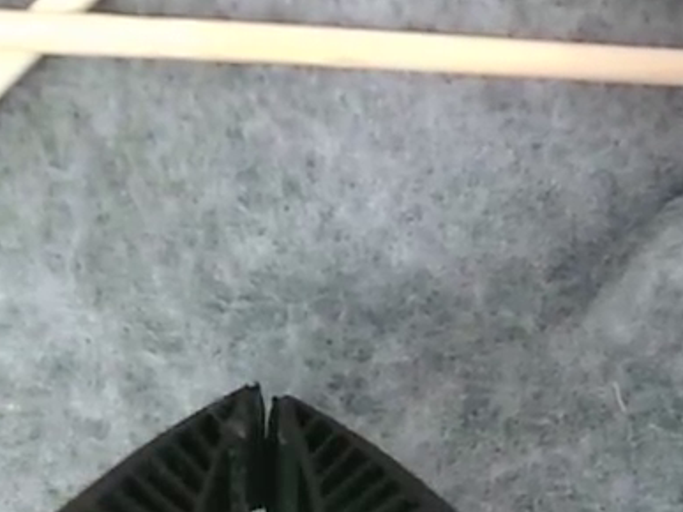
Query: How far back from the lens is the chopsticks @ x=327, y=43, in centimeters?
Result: 12.4
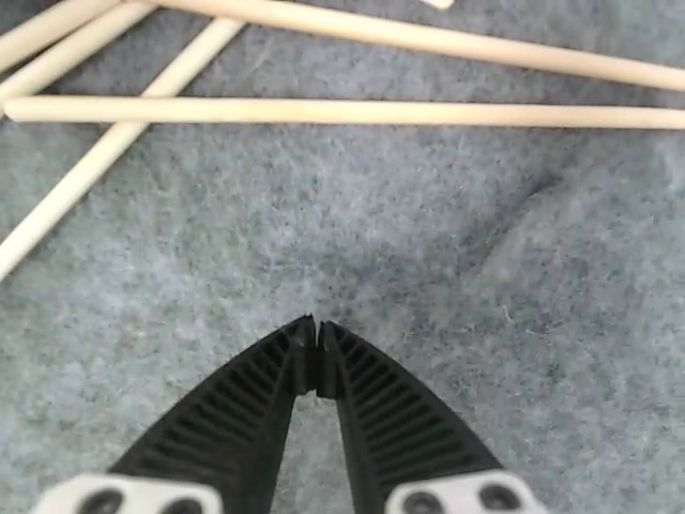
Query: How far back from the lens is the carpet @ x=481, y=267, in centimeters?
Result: 13.9
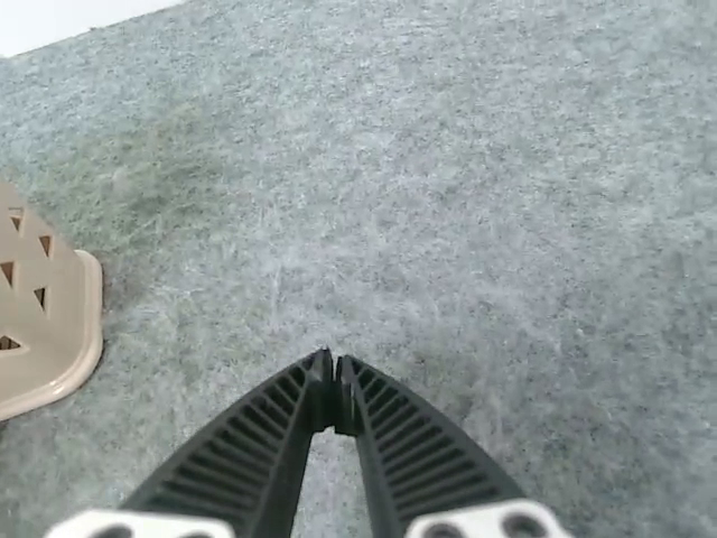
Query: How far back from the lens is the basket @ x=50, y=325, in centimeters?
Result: 17.7
